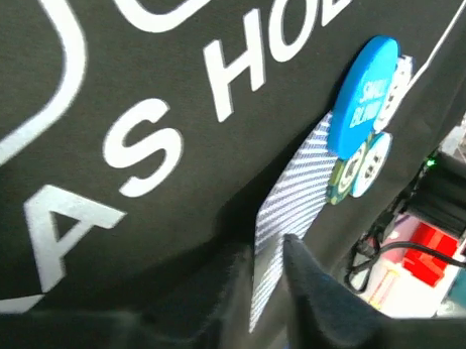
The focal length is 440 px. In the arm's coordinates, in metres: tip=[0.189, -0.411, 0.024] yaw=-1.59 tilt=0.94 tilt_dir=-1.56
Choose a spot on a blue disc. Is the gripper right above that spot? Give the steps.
Blue disc: pixel (363, 91)
Where the gripper would land: (251, 232)
Gap right in the image ≈ 0.059 m
Gap up in the image ≈ 0.028 m
Image right, in the arm's axes = (cos(yaw), sin(yaw)) = (cos(-1.59), sin(-1.59)) = (-0.019, -1.000)
Image up, in the arm's axes = (-sin(yaw), cos(yaw)) = (1.000, -0.019)
Move = gap right × image right + gap up × image up = 0.059 × (-0.019, -1.000) + 0.028 × (1.000, -0.019) = (0.027, -0.060) m
Target = tip + move = (0.189, -0.411) + (0.027, -0.060) = (0.216, -0.471) m
Distance to move = √(0.027² + (-0.060)²) = 0.066 m
Lined up (within 0.02 m)? 0.066 ≥ 0.02, so no
